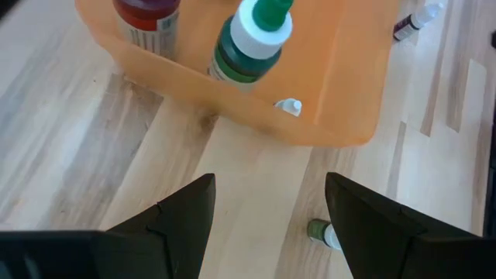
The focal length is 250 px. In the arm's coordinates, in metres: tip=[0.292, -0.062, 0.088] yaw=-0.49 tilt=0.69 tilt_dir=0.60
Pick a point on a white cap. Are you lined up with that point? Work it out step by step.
White cap: pixel (259, 43)
Spot straight below the gripper: (220, 195)
Offset right in the image ≈ -0.009 m (measured in the arm's xy plane; from this camera angle, the point appears right of the landing spot)
Offset up in the image ≈ 0.064 m
Image right, in the arm's axes = (cos(yaw), sin(yaw)) = (cos(-0.49), sin(-0.49)) = (0.882, -0.471)
Image up, in the arm's axes = (-sin(yaw), cos(yaw)) = (0.471, 0.882)
Move = offset right × image right + offset up × image up = -0.009 × (0.882, -0.471) + 0.064 × (0.471, 0.882) = (0.022, 0.061) m
New position = tip + move = (0.292, -0.062) + (0.022, 0.061) = (0.314, -0.001) m
Distance to move = √(0.022² + 0.061²) = 0.065 m
Lined up (within 0.02 m)? 0.065 ≥ 0.02, so no
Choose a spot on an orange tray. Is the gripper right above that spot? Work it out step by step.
Orange tray: pixel (328, 73)
Spot straight below the gripper: (220, 195)
Offset right in the image ≈ 0.102 m
Offset up in the image ≈ 0.118 m
Image right, in the arm's axes = (cos(yaw), sin(yaw)) = (cos(-0.49), sin(-0.49)) = (0.882, -0.471)
Image up, in the arm's axes = (-sin(yaw), cos(yaw)) = (0.471, 0.882)
Move = offset right × image right + offset up × image up = 0.102 × (0.882, -0.471) + 0.118 × (0.471, 0.882) = (0.146, 0.056) m
New position = tip + move = (0.292, -0.062) + (0.146, 0.056) = (0.438, -0.006) m
Distance to move = √(0.146² + 0.056²) = 0.156 m
Lined up (within 0.02 m)? 0.156 ≥ 0.02, so no
